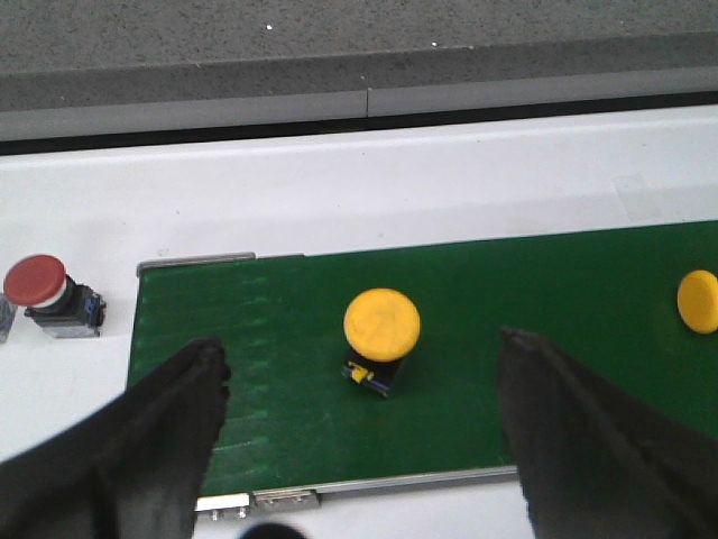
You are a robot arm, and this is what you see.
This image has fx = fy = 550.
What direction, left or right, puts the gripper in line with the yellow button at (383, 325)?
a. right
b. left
a.
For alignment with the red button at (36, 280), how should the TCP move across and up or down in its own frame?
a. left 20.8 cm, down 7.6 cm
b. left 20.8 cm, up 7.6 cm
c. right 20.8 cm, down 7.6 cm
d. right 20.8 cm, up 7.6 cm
a.
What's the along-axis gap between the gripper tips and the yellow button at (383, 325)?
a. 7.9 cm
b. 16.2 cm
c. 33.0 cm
b.
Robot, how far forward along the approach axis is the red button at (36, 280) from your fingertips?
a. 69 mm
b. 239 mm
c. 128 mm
b.
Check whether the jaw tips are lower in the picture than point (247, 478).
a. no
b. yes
a.
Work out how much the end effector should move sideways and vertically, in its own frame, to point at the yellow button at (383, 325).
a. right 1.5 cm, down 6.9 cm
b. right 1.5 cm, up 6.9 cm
a.
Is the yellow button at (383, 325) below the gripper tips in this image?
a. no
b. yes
a.
